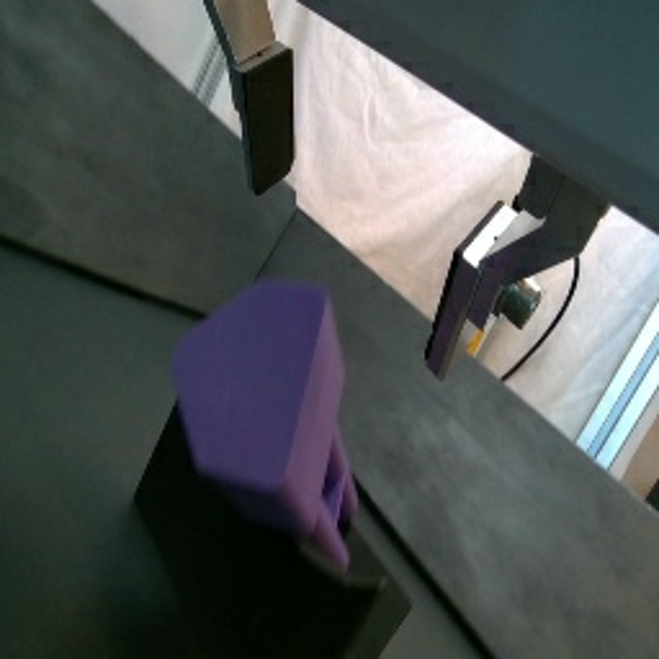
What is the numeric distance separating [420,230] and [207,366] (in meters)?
0.548

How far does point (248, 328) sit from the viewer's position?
0.441ft

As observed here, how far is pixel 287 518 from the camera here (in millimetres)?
133

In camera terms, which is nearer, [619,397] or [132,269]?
[132,269]

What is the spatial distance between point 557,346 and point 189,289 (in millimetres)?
464

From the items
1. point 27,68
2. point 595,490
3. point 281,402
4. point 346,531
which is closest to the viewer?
point 281,402

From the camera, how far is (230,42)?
0.125 meters

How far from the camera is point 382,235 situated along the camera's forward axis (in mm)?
660

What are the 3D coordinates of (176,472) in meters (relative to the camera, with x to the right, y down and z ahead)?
(-0.072, 0.052, 0.198)

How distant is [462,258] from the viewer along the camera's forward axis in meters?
0.105

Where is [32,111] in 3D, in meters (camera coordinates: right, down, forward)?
(-0.240, -0.137, 0.331)

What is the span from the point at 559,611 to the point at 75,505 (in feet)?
1.177

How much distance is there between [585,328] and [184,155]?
0.518 meters

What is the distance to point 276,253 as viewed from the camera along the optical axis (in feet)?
1.928

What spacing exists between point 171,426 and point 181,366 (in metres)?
0.080

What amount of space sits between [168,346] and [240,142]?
10.84 inches

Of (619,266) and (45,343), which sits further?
(619,266)

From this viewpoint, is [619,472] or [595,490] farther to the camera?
[619,472]

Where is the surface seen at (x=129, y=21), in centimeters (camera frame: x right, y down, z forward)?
(-41.6, -50.5, 86.5)

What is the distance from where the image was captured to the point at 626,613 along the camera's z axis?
0.328 m

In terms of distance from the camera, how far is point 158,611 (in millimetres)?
173

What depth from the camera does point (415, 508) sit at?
0.374m

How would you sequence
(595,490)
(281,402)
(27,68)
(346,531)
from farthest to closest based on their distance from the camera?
(595,490)
(27,68)
(346,531)
(281,402)
